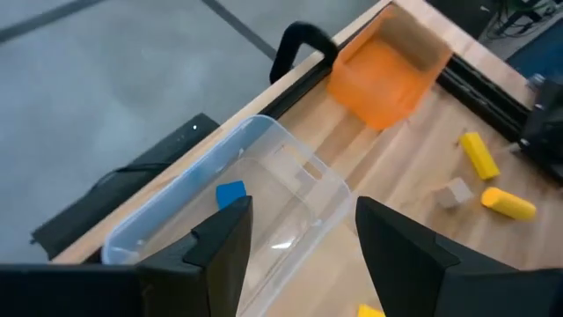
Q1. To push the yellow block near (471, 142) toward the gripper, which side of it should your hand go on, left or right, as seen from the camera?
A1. right

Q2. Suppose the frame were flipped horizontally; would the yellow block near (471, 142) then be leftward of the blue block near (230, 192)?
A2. yes

